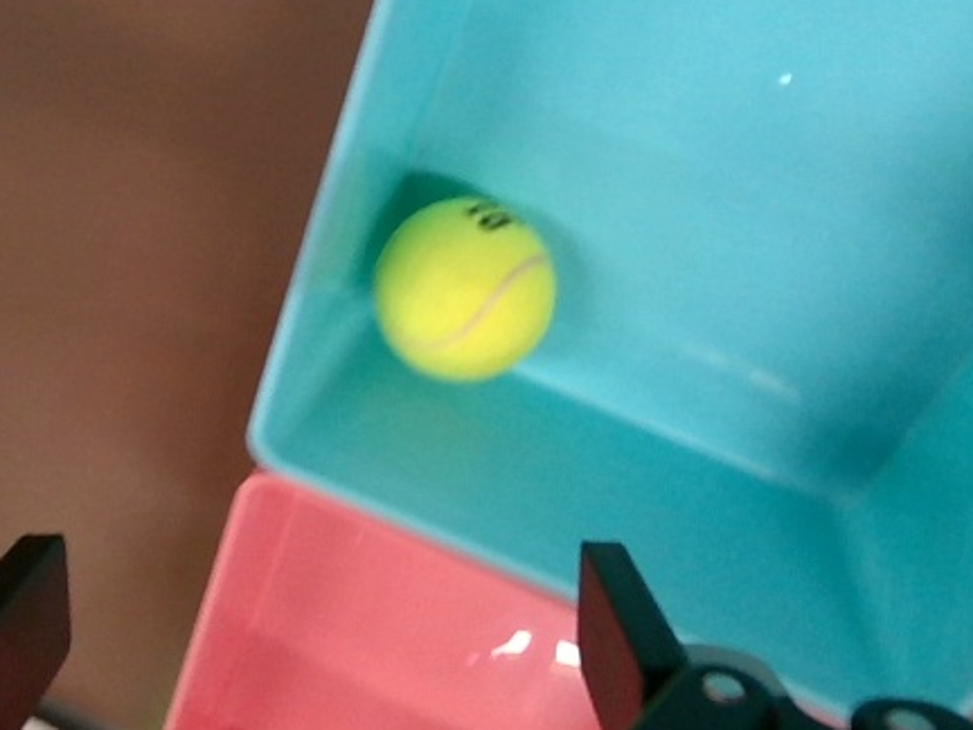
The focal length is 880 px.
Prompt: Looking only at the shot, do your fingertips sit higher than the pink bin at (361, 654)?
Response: yes

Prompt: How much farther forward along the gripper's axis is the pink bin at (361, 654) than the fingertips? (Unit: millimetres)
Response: 286mm

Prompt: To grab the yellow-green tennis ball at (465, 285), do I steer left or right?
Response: right

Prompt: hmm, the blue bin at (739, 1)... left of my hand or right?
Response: right

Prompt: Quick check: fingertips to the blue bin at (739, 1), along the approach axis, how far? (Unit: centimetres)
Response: 13.8cm

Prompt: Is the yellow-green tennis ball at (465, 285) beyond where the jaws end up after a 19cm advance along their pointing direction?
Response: no

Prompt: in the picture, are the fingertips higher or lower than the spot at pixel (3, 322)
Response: lower

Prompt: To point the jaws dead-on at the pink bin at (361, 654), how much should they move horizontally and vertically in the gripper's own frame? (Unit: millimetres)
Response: 1mm to the left and 199mm down

